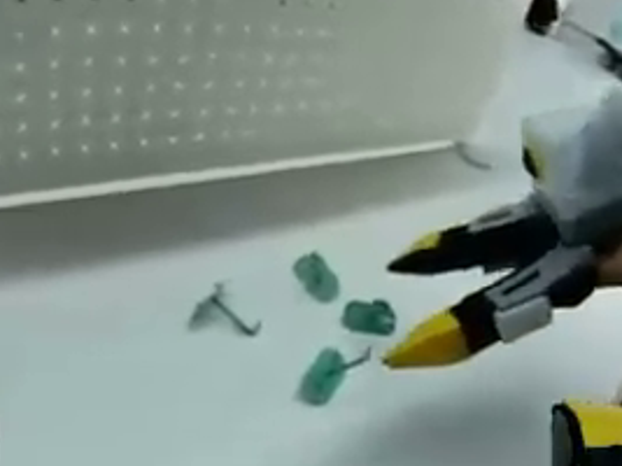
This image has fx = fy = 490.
[request] Camera distance of the green hooks at x=376, y=318? Use a full sentence.
[reply] The range from the camera to the green hooks at x=376, y=318 is 38.0 cm.
[request] Tell which is farther away: the spot at x=306, y=45 or the grey hook at x=224, y=308. Use a full sentence.
[reply] Of the spot at x=306, y=45 and the grey hook at x=224, y=308, the more remote from the camera is the spot at x=306, y=45.
[request] I'd like the distance from the camera to the spot at x=585, y=276. Use a full sentence.
[reply] The estimated depth of the spot at x=585, y=276 from the camera is 24.5 cm.
[request] How far is the spot at x=301, y=362 from where the picture was taken? Use a full sentence.
[reply] Seen from the camera, the spot at x=301, y=362 lies at a depth of 34.2 cm.
[request] So how far is the grey hook at x=224, y=308 from the green hooks at x=376, y=318? Use a full sentence.
[reply] The estimated distance from the green hooks at x=376, y=318 to the grey hook at x=224, y=308 is 11.7 cm.
